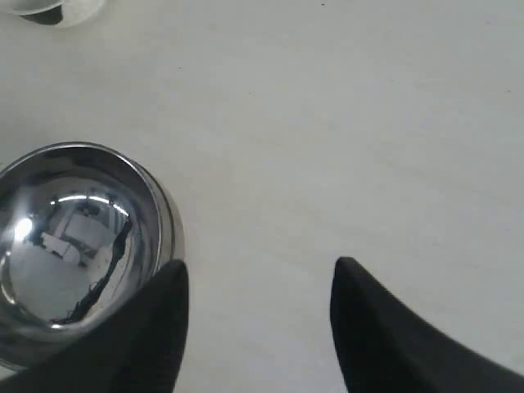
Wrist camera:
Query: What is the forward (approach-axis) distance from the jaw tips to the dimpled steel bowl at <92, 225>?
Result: approximately 15.0 cm
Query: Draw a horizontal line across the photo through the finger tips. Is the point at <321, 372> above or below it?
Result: below
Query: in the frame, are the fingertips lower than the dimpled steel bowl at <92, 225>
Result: yes
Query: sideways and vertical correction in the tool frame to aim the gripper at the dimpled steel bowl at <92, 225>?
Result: left 11.4 cm / down 5.6 cm
